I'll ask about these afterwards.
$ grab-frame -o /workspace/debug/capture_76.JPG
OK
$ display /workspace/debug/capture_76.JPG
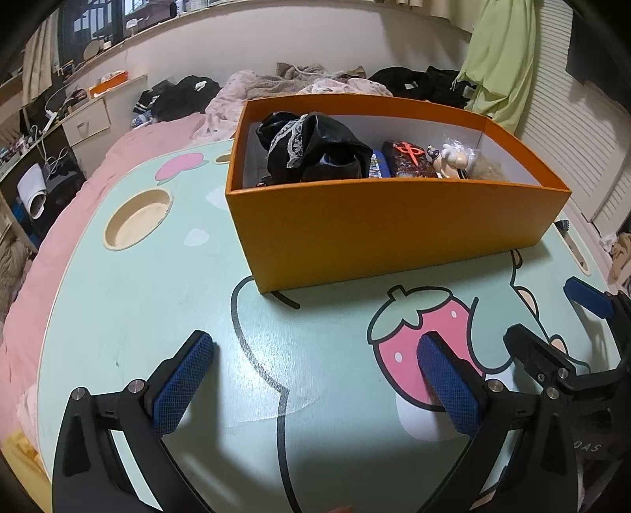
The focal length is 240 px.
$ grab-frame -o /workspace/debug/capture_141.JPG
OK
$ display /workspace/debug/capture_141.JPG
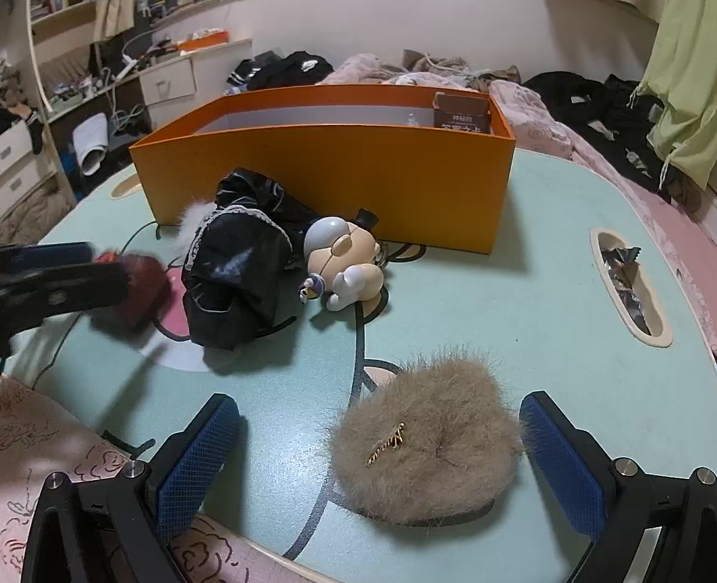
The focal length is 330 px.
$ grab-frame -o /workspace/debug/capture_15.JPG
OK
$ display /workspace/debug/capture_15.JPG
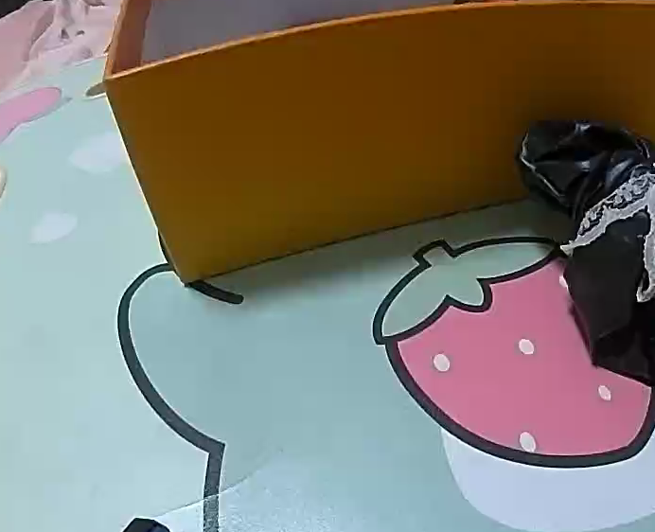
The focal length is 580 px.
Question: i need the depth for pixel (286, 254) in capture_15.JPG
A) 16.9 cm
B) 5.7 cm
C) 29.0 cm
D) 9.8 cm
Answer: A

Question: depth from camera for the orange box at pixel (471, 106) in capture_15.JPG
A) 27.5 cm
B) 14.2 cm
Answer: B

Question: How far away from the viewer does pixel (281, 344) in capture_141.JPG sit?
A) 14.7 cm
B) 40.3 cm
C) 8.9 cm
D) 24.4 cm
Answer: A

